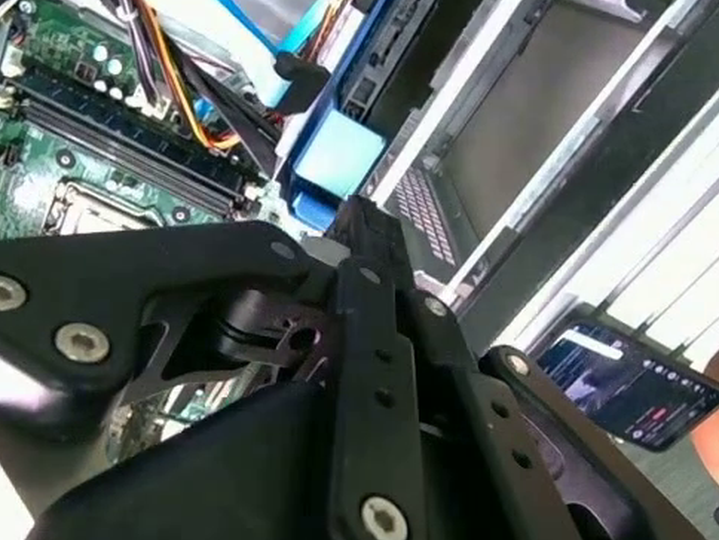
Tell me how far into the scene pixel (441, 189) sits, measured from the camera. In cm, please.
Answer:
33.4 centimeters
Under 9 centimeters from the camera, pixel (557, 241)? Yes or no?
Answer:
no
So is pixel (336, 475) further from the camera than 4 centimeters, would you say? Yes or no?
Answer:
yes
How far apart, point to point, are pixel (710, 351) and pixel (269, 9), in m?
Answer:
0.404 meters
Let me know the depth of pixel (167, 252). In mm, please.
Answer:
93 millimeters
